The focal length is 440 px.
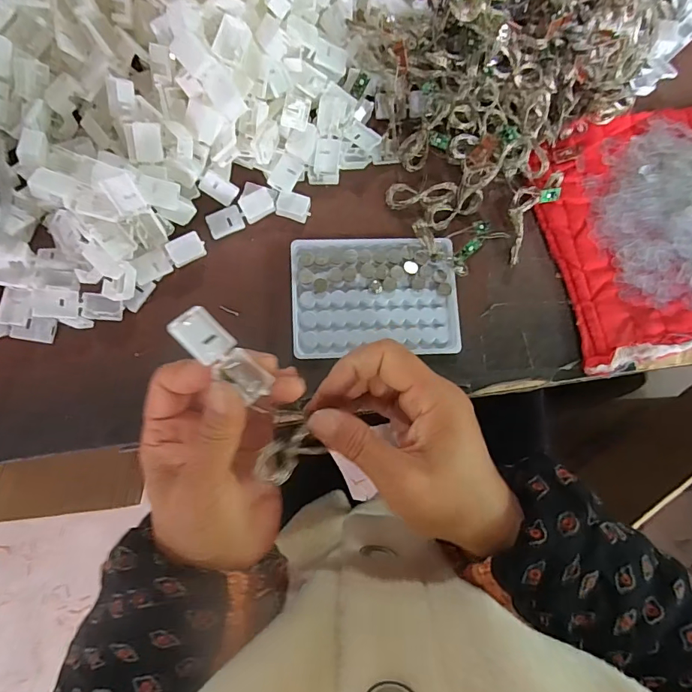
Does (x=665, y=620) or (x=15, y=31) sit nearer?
(x=665, y=620)

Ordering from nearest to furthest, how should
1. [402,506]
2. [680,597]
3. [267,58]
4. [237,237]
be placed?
1. [402,506]
2. [680,597]
3. [267,58]
4. [237,237]

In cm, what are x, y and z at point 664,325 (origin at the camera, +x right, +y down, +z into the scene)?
(26.3, -1.7, 36.4)

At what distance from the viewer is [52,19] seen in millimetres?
308

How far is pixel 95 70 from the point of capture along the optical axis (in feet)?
1.037

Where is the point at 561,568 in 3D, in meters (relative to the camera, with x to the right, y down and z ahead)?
(0.106, 0.110, 0.218)

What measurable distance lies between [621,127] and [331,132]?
0.257 m

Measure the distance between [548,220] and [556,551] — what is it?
0.265 meters

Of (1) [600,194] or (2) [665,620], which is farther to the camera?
(1) [600,194]

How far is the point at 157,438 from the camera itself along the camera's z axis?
0.785 ft

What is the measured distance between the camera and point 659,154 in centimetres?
37.9

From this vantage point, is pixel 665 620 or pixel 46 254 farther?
pixel 46 254

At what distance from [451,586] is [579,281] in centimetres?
26.0

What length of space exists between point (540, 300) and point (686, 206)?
14.4cm

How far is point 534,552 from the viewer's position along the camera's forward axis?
0.221 m

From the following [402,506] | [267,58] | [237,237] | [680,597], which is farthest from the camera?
[237,237]

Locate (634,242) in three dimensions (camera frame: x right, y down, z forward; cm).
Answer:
(24.2, -8.7, 37.0)

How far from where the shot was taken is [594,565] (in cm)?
22.6

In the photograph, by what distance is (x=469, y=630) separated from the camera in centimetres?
20.7

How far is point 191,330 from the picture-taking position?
22.3cm

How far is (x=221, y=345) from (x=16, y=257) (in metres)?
0.194

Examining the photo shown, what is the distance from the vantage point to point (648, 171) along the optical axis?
37.6 centimetres

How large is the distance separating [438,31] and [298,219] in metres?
0.187
